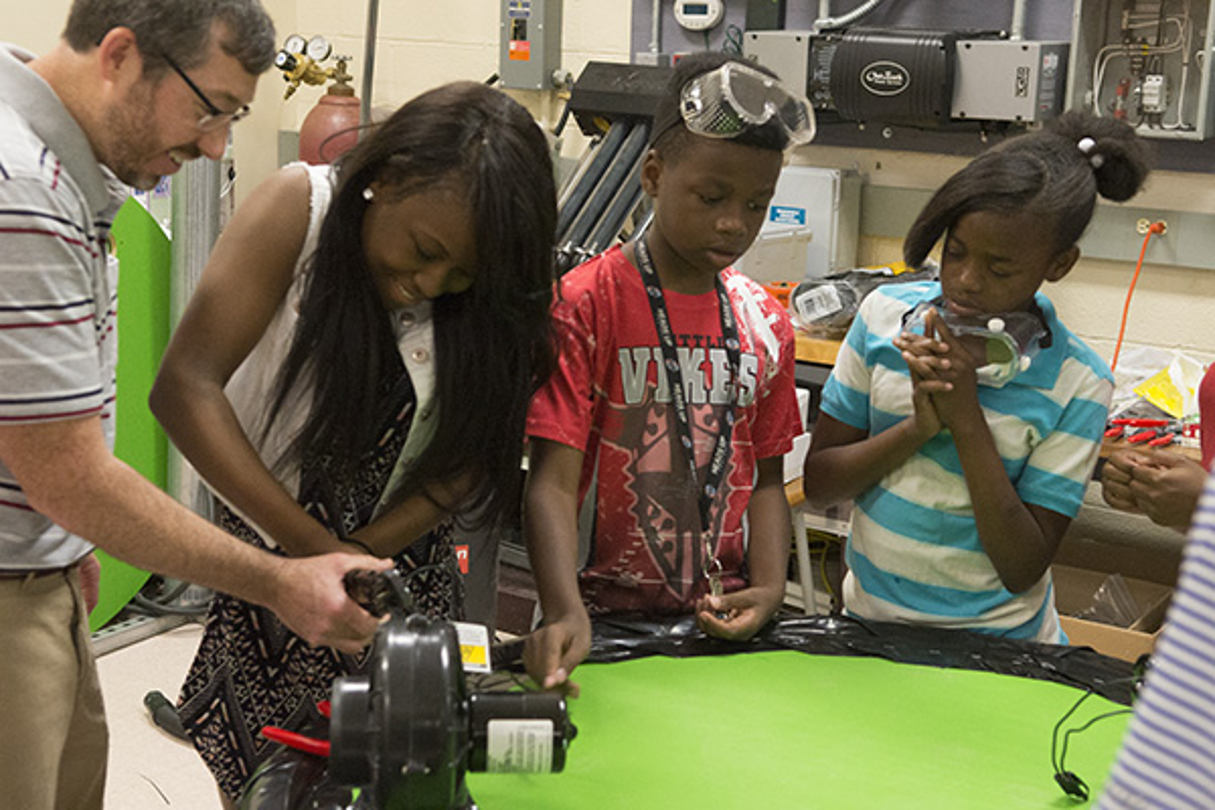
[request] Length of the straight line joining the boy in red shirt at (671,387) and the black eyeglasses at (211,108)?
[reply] about 0.8 m
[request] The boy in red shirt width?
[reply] about 0.4 m
